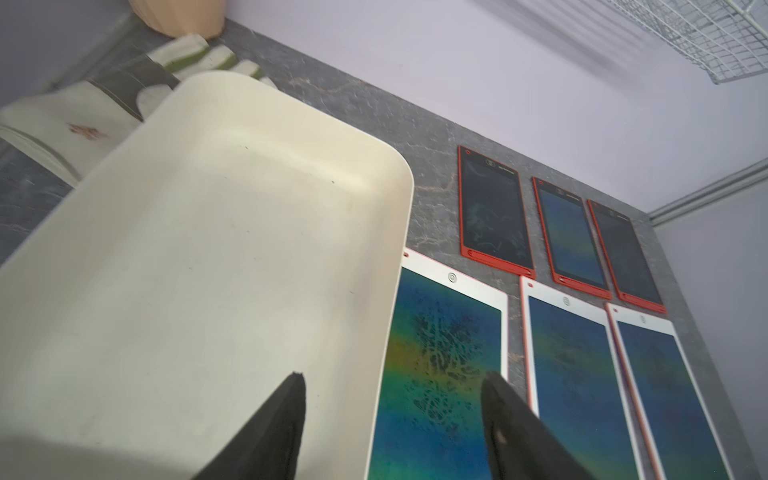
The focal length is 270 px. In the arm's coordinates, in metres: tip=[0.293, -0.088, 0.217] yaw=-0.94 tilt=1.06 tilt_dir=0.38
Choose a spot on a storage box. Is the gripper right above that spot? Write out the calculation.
Storage box: at (209, 250)
Spot straight below the gripper: (303, 401)
Gap right in the image ≈ -0.114 m
Gap up in the image ≈ 0.125 m
Image right, in the arm's axes = (cos(yaw), sin(yaw)) = (cos(-0.94), sin(-0.94)) = (0.590, -0.808)
Image up, in the arm's axes = (-sin(yaw), cos(yaw)) = (0.808, 0.590)
Move = gap right * image right + gap up * image up = -0.114 * (0.590, -0.808) + 0.125 * (0.808, 0.590) = (0.034, 0.166) m
New position = tip + move = (0.293, -0.088) + (0.034, 0.166) = (0.327, 0.078) m
Distance to move = sqrt(0.034^2 + 0.166^2) = 0.169 m
Lined up (within 0.02 m)? 0.169 >= 0.02, so no
